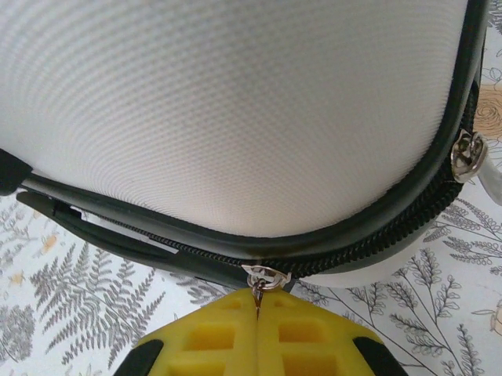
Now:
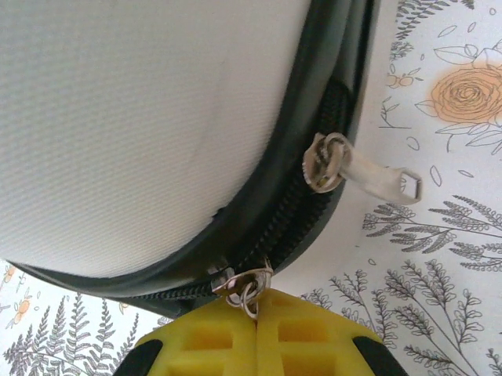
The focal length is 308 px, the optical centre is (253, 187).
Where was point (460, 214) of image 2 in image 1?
[458, 214]
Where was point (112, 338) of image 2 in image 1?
[132, 277]
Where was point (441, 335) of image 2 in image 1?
[423, 309]
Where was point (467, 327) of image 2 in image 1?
[445, 305]
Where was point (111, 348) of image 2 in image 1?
[130, 285]
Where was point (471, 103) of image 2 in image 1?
[485, 121]
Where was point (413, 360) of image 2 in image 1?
[396, 326]
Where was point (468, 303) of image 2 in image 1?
[450, 286]
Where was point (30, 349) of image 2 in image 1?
[54, 277]
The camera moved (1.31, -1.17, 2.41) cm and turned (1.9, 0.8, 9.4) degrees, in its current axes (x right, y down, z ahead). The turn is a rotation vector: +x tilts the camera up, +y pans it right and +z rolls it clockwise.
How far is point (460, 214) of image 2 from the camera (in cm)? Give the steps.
Match in image 1: (458, 214)
Lens distortion: small
Without the rotation = (458, 214) rotated by (-1.9, -0.8, -9.4) degrees = (455, 191)
Shift in y = 191 - 214 = -23 px
Pixels from centre = 191 - 187 = 4 px
Depth = (focal length * move down - pixels from centre * move ahead) / shift = (308 * (-1.17) - 4 * 2.41) / (-23) = (-360.36 - 9.64) / (-23) = -370 / (-23) = 16.1 cm
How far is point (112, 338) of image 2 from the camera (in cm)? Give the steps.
Match in image 1: (132, 277)
Lens distortion: small
Without the rotation = (132, 277) rotated by (-1.9, -0.8, -9.4) degrees = (143, 308)
Shift in x = 143 - 112 = 31 px
Pixels from centre = 143 - 253 = -110 px
Depth = (focal length * move right - pixels from centre * move ahead) / shift = (308 * 1.31 - (-110) * 2.41) / 31 = (403.48 - (-265.1)) / 31 = 668.58 / 31 = 21.6 cm
